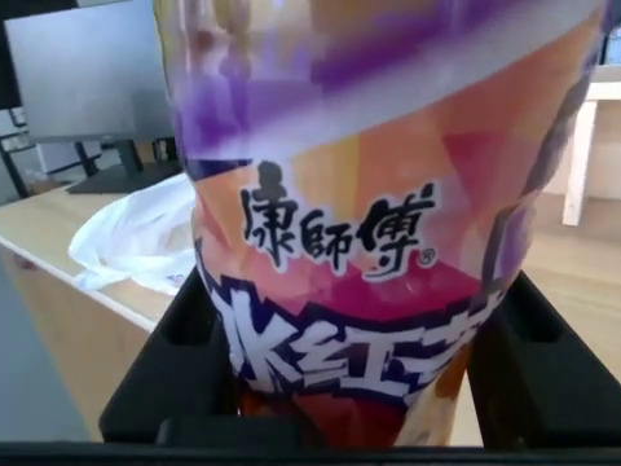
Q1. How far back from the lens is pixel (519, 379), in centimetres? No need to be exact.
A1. 7 centimetres.

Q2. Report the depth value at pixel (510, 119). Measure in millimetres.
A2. 53 millimetres.

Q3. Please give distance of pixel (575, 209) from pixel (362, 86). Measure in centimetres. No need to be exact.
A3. 58 centimetres.

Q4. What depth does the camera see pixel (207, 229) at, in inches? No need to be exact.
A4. 3 inches.

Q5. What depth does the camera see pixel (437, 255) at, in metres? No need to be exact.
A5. 0.06 metres.

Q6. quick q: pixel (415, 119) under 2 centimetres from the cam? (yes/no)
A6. No.

